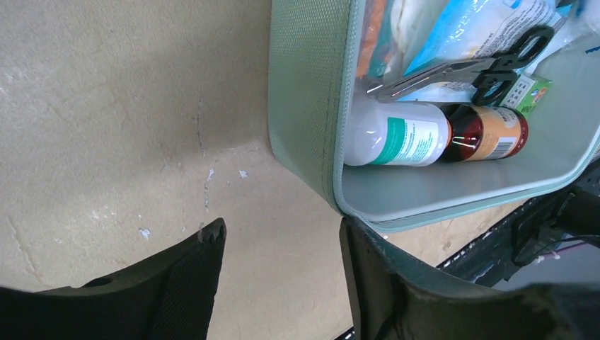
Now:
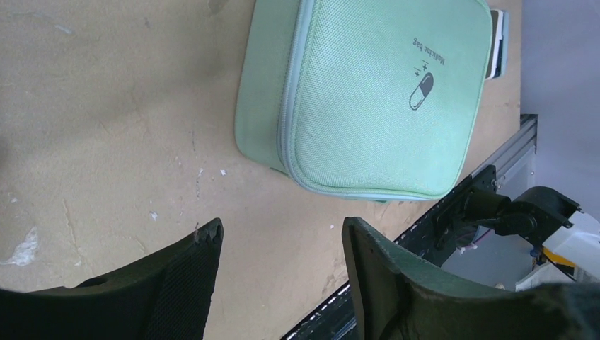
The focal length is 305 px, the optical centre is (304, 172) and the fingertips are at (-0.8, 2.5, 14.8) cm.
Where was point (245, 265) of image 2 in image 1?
[270, 286]
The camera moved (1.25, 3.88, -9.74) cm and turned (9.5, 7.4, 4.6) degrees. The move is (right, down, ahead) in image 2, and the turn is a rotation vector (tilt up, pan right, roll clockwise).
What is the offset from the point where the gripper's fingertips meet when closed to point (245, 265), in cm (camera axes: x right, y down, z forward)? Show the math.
Same point in image 1: (270, 286)
Lens distortion: small
Without the rotation = (270, 286) rotated by (-9.5, -7.4, -4.6) degrees = (237, 356)
Shift in y = 356 - 265 = 91 px
Pixels from centre = 356 - 172 = 184 px
Depth = (focal length * move down - pixels from centre * move ahead) / shift = (305 * 3.88 - 184 * (-9.74)) / 91 = (1183.4 - (-1792.16)) / 91 = 2975.56 / 91 = 32.7 cm
Right of the camera = (x - centre x) * depth / focal length = (245 - 304) * 32.7 / 305 = -6.3 cm
Down from the camera = (y - centre y) * depth / focal length = (265 - 172) * 32.7 / 305 = 10.0 cm
From the fingertips = (right, down, depth) - fingertips = (-6.3, 10.0, 32.7) - (-0.8, 2.5, 14.8) = (-5.5, 7.5, 17.9) cm
Between the fingers? no
